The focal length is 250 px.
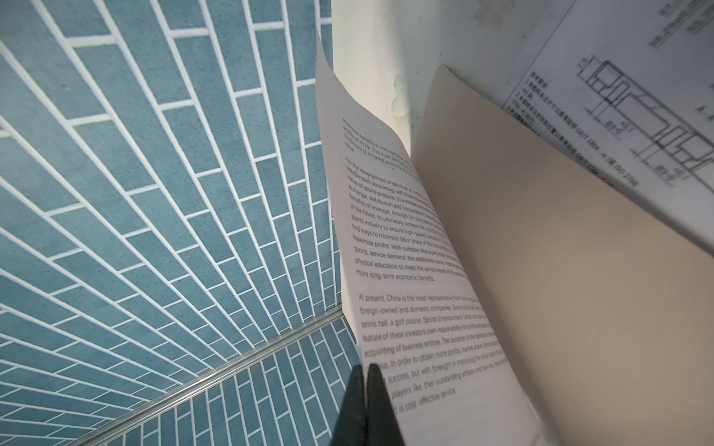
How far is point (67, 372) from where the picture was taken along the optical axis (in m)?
0.479

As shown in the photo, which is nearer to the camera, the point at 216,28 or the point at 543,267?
the point at 543,267

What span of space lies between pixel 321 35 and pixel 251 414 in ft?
2.863

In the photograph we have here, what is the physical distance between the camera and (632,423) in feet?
0.460

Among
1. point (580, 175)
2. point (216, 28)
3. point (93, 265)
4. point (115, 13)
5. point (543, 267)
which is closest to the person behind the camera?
point (580, 175)

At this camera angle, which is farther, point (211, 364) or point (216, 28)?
point (211, 364)

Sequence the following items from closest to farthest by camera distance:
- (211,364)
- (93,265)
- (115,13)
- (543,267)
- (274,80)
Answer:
1. (543,267)
2. (115,13)
3. (274,80)
4. (93,265)
5. (211,364)

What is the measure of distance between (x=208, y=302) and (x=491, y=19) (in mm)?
638

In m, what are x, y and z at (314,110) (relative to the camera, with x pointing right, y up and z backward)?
(-0.074, 0.177, -0.388)

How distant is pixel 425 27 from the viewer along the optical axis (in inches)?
7.15

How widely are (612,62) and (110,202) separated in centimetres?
48.9

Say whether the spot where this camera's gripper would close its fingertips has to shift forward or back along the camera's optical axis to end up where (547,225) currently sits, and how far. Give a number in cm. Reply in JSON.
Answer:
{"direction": "forward", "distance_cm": 5.4}

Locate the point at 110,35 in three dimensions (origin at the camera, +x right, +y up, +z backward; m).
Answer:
(-0.237, 0.174, -0.236)

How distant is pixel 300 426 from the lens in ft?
2.322

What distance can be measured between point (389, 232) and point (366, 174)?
34 millimetres

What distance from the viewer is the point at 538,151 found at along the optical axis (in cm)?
14.0

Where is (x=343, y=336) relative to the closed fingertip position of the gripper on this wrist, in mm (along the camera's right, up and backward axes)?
(-66, -286, -770)

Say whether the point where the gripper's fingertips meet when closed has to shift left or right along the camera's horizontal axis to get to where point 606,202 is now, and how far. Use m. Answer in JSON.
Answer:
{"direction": "right", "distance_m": 0.118}

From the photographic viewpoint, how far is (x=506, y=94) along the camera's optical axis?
146mm

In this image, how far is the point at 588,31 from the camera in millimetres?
107

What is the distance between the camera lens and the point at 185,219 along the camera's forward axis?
396mm

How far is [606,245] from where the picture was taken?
126 mm

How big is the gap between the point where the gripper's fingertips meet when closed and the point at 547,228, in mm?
135

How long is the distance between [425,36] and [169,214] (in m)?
0.404

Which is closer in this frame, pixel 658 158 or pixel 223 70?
pixel 658 158

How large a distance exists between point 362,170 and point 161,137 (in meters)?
0.310

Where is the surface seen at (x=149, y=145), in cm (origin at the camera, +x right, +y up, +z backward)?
(-26.3, 10.1, -30.8)
